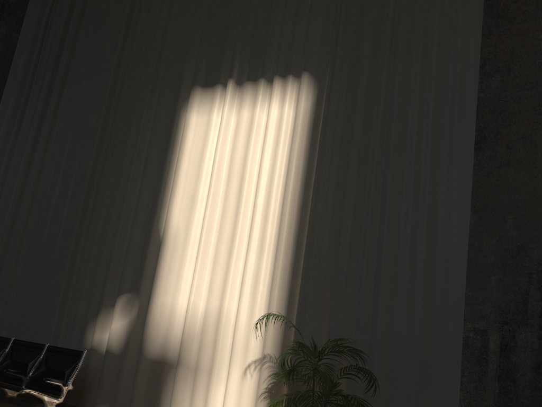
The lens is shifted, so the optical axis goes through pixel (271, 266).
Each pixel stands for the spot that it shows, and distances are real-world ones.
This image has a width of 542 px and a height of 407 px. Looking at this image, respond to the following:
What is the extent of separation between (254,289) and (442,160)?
7.82 ft

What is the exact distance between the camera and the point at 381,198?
481cm

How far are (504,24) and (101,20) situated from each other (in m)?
5.94

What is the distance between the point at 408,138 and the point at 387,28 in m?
1.43

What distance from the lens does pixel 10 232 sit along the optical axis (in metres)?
7.23

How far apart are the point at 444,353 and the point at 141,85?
5.45 meters

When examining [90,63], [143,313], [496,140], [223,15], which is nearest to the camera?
[496,140]

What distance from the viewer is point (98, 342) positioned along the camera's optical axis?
5969 millimetres

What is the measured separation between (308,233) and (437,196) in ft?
4.44

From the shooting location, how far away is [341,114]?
530 centimetres

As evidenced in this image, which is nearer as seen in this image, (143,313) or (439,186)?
(439,186)

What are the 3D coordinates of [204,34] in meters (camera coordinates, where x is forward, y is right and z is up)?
(6.41, -0.92, 3.20)

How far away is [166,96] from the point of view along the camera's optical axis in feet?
21.2

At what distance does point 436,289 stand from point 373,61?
271 centimetres

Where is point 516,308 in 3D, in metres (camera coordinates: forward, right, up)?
(4.25, 2.24, -0.38)

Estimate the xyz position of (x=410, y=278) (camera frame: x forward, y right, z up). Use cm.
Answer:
(455, 136, -12)

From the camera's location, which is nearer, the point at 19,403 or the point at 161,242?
the point at 19,403

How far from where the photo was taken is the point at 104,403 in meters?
5.72

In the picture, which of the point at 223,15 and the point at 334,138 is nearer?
the point at 334,138

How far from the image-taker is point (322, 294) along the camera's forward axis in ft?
16.1

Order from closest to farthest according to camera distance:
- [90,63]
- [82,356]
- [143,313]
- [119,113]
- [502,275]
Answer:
[502,275] < [82,356] < [143,313] < [119,113] < [90,63]

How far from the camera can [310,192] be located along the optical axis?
206 inches

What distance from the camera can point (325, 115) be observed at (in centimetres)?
529
